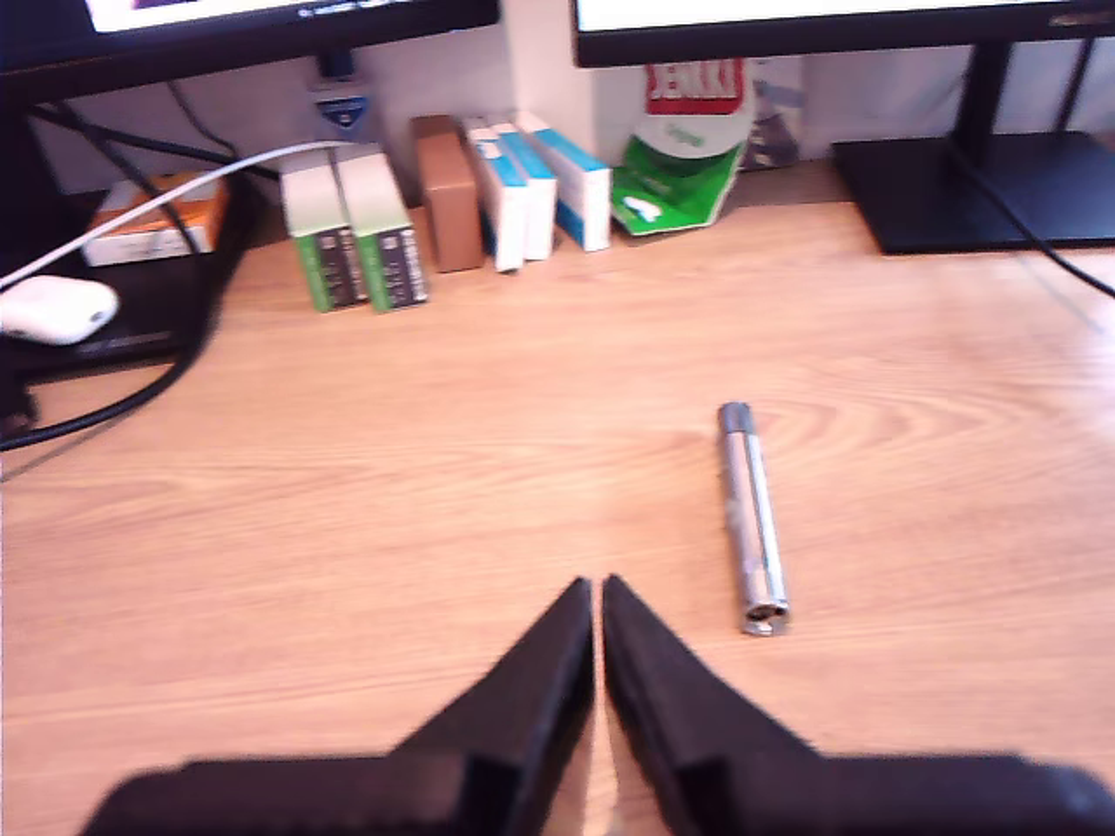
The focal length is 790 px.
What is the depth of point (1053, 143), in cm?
57.9
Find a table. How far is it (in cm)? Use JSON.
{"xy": [349, 488], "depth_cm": 33.9}
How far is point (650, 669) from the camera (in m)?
0.096
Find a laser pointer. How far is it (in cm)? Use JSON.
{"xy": [755, 518], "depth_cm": 28.5}
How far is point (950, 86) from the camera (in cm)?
58.7
